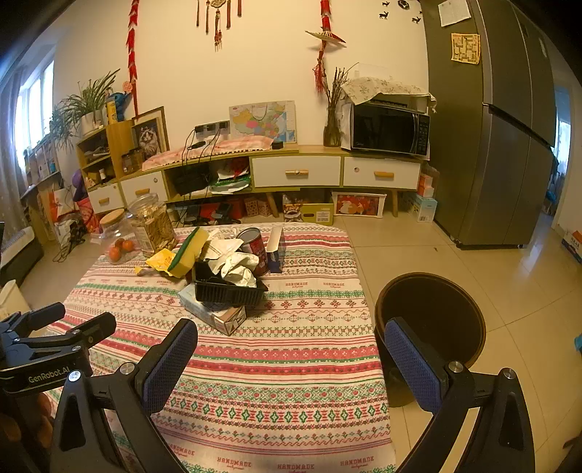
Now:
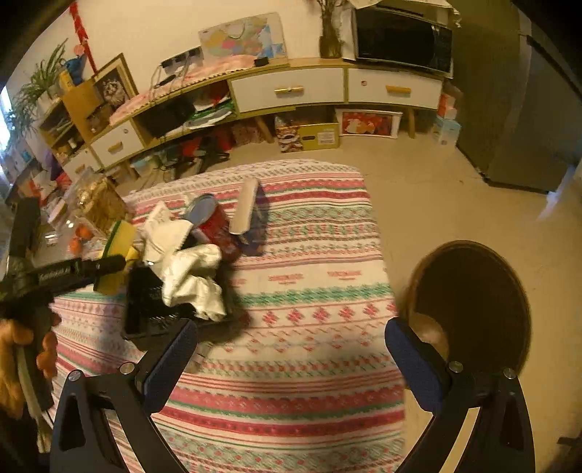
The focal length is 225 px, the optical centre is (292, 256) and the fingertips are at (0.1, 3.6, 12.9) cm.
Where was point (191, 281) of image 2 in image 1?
[241, 268]
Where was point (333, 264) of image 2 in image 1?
[326, 279]
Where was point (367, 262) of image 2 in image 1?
[349, 279]
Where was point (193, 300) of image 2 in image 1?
[241, 280]
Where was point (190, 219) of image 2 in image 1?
[241, 238]
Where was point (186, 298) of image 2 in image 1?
[235, 277]
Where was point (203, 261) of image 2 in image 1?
[248, 261]
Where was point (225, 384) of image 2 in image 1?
[252, 341]
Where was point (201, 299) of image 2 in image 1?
[244, 279]
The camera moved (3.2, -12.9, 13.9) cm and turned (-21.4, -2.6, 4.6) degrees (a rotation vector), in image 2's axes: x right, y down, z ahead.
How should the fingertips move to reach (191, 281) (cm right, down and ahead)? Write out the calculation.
In image 1: (241, 268)
Lens distortion: small
Without the rotation = (241, 268) rotated by (21.4, 2.6, -4.6) degrees = (247, 186)
Disparity in y = 186 − 281 = -95 px
Pixels from centre = 186 − 256 = -70 px
Depth = (focal length × move down − pixels from centre × move ahead) / disparity = (225 × (-12.9) − (-70) × 13.9) / (-95) = (-2902.5 − (-973)) / (-95) = -1929.5 / (-95) = 20.3 cm
Right of the camera ≈ -9.8 cm
Down from the camera ≈ 2.5 cm
From the fingertips = (right, down, depth) − fingertips = (-9.8, 2.5, 20.3) − (0.1, 3.6, 12.9) = (-9.9, -1.1, 7.4) cm
Is that point where the fingertips would close? no
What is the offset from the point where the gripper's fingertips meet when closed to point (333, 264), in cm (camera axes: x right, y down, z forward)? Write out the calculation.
In image 1: (326, 279)
Lens distortion: small
Without the rotation = (326, 279) rotated by (21.4, 2.6, -4.6) degrees = (336, 190)
Disparity in y = 190 − 264 = -74 px
Pixels from centre = 190 − 256 = -66 px
Depth = (focal length × move down − pixels from centre × move ahead) / disparity = (225 × (-12.9) − (-66) × 13.9) / (-74) = (-2902.5 − (-917.4)) / (-74) = -1985.1 / (-74) = 26.8 cm
Right of the camera = (x − centre x) × depth / focal length = (333 − 292) × 26.8 / 225 = 4.9 cm
Down from the camera = (y − centre y) × depth / focal length = (264 − 256) × 26.8 / 225 = 1.0 cm
From the fingertips = (right, down, depth) − fingertips = (4.9, 1.0, 26.8) − (0.1, 3.6, 12.9) = (4.8, -2.6, 13.9) cm
Is that point where the fingertips would close? no
